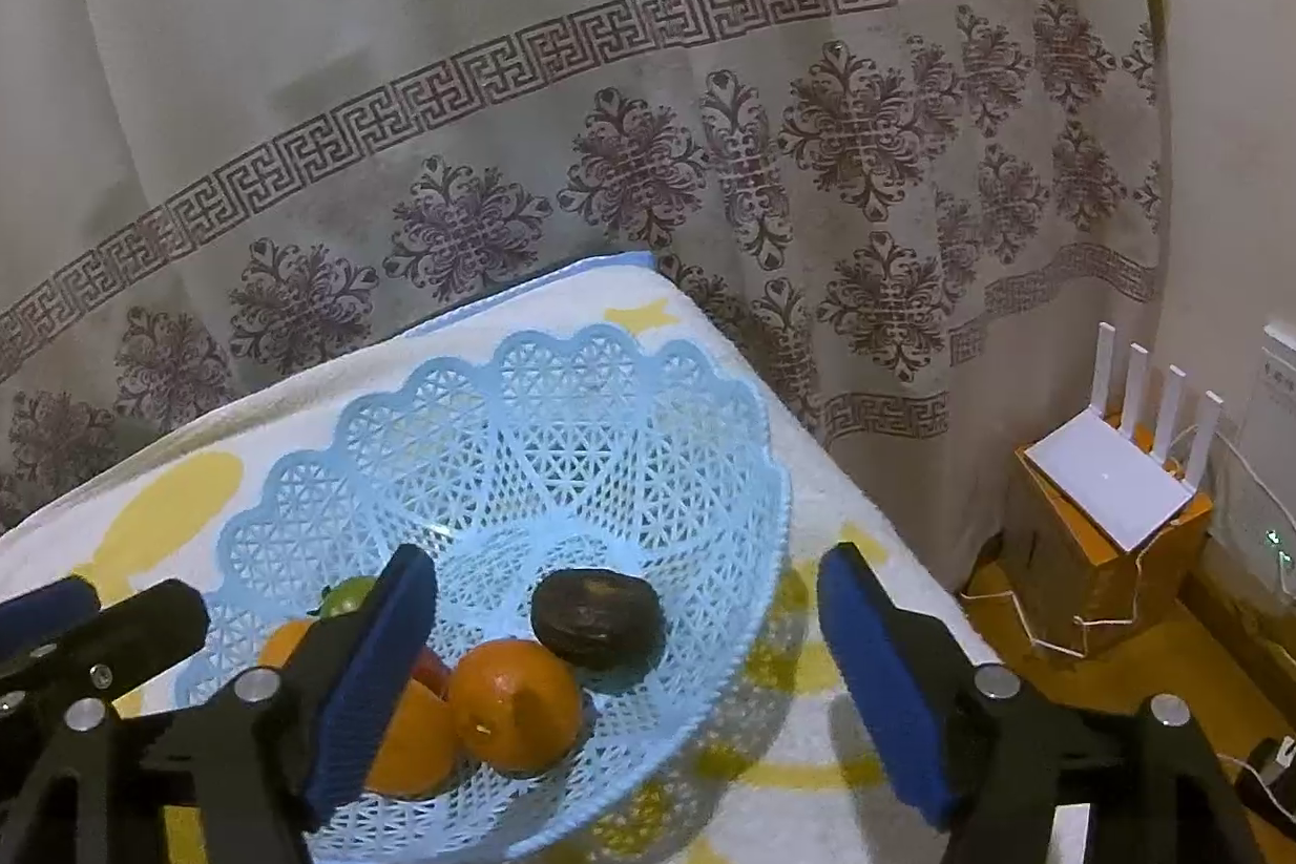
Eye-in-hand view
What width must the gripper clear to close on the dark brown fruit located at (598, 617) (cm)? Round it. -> 4 centimeters.
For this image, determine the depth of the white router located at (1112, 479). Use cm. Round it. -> 65 centimeters.
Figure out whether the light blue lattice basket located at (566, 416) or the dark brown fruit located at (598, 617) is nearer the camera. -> The dark brown fruit.
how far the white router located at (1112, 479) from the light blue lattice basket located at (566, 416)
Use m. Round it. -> 0.77 meters.
